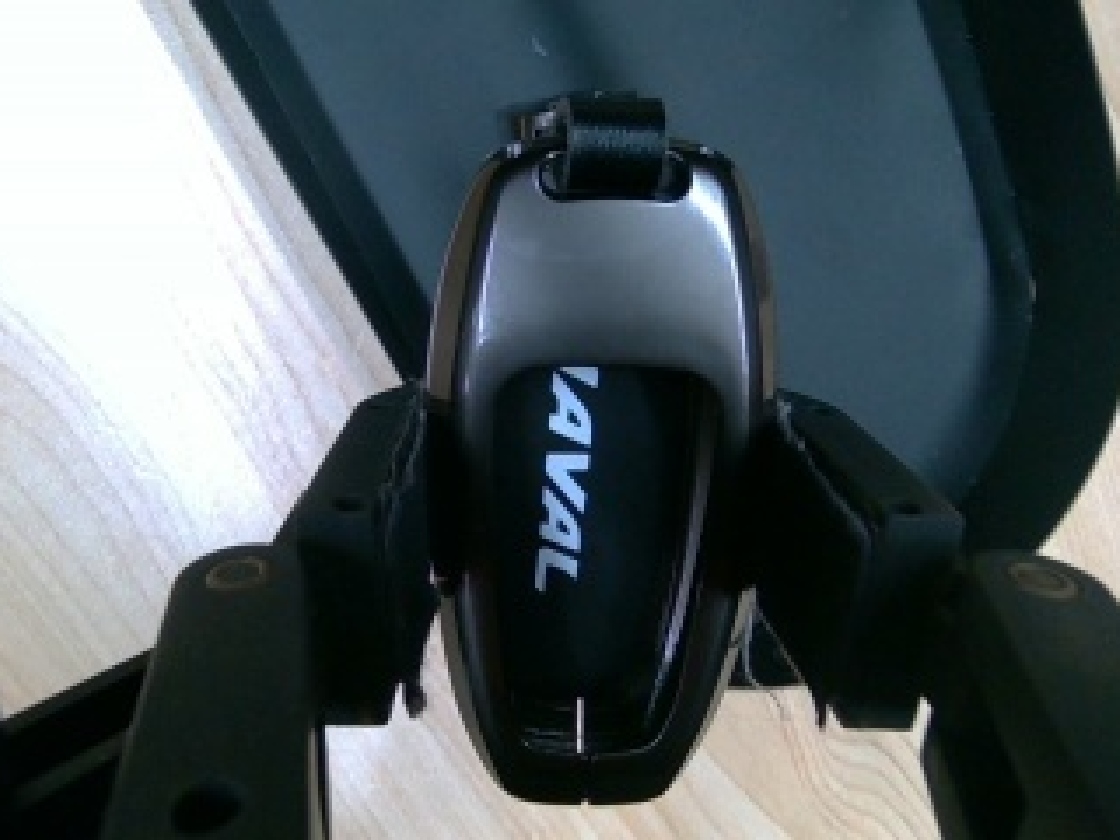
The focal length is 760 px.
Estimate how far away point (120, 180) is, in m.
0.166
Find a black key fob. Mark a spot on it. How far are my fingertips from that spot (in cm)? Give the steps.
Where the fingertips would meet: pixel (586, 478), depth ≈ 11.2 cm
Black key fob: pixel (603, 341), depth ≈ 8.1 cm
Forward = object depth - fingertip depth = 8.1 - 11.2 = -3.1 cm
Right of the fingertips ≈ -0.1 cm
Down from the fingertips ≈ -1.7 cm
Straight-line distance = √(forward² + right² + down²) = √((-3.1)² + (-0.1)² + (-1.7)²) = 3.5 cm
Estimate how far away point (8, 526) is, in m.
0.183
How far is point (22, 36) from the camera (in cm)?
15.7
